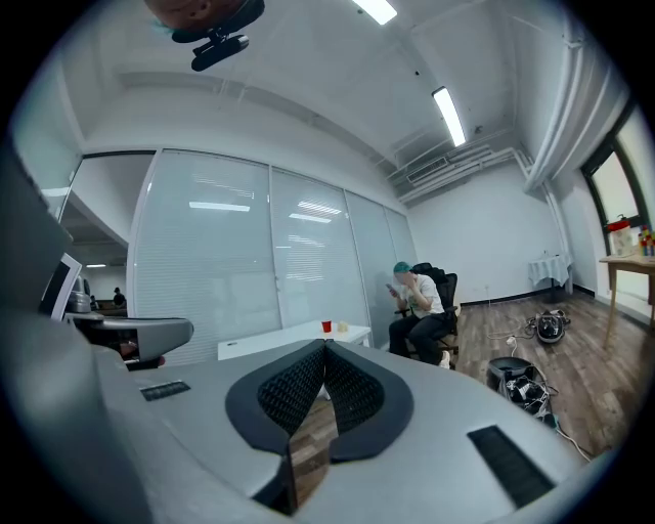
Ranking pixel (293, 256) and pixel (428, 160) by distance from the camera, which comes out farther? Tell me briefly.

pixel (428, 160)

When you look at this photo, can you tell me which of the two, pixel (221, 264) or pixel (463, 233), is positioned farther away from the camera that took it? Tell me briefly.

It would be pixel (463, 233).

Tell me the distance from the camera to pixel (408, 244). (Unit: metres) Tell me briefly.

Maybe 3.07 metres.

How much is the distance from pixel (428, 160) to pixel (372, 344), in metres? Tell me briefly.

3.75 metres

In this picture, how far from the camera is pixel (452, 359), in metres? Tell me briefly.

Maybe 1.17 metres.

